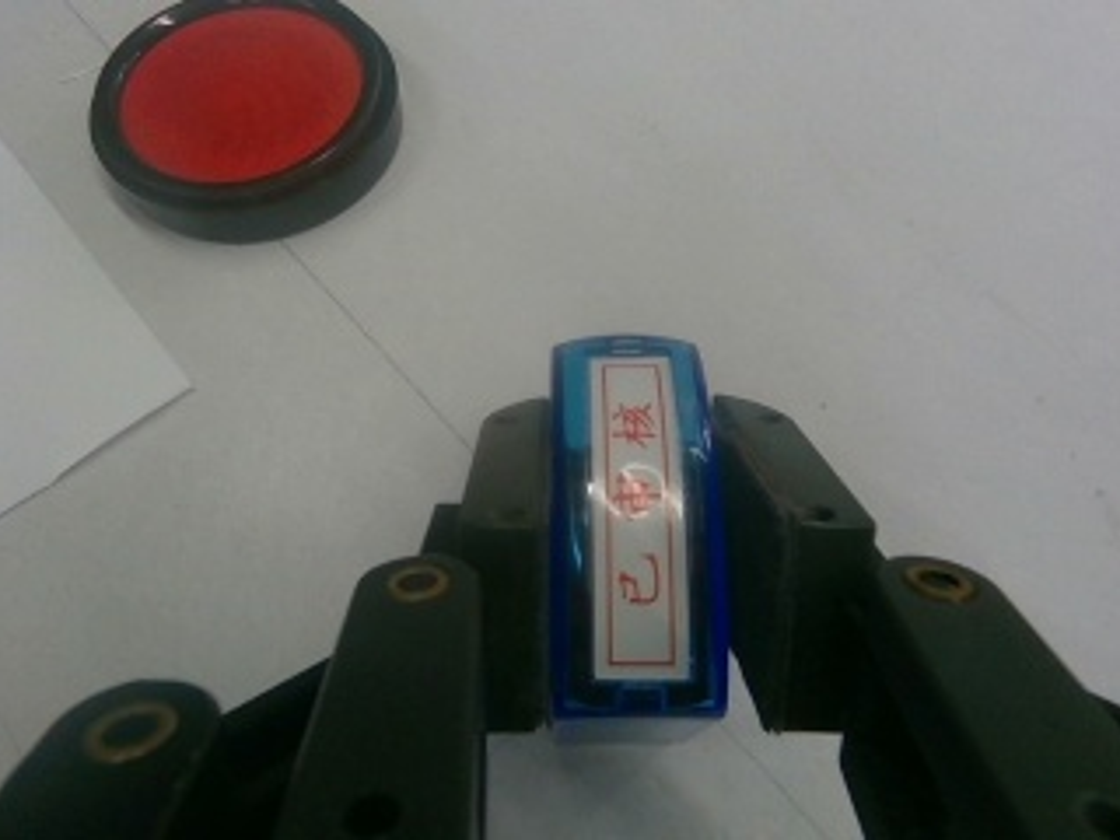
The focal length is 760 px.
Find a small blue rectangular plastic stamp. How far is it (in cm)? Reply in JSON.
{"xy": [638, 649], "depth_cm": 8.5}
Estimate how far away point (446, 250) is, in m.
0.170
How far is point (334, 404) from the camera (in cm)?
15.3
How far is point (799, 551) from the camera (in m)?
0.074
